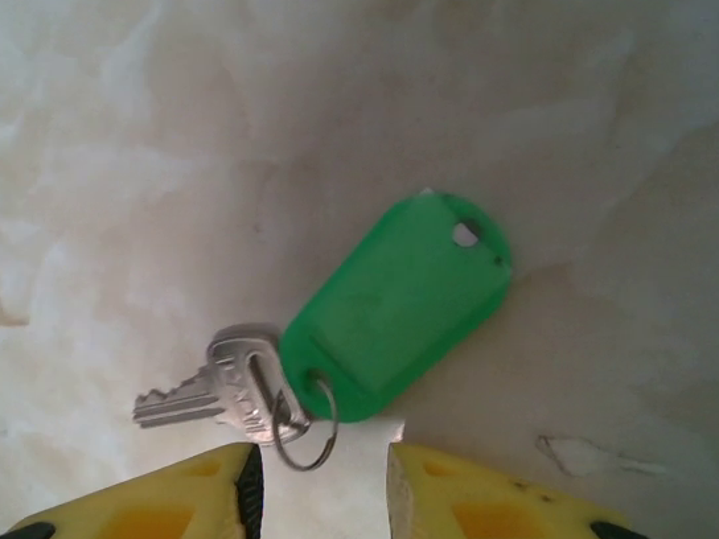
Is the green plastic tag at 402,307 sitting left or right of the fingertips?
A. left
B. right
B

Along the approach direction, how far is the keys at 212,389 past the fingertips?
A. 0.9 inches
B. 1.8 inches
A

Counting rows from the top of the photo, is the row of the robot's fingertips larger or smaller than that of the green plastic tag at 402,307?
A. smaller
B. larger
B

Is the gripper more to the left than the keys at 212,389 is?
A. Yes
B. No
B

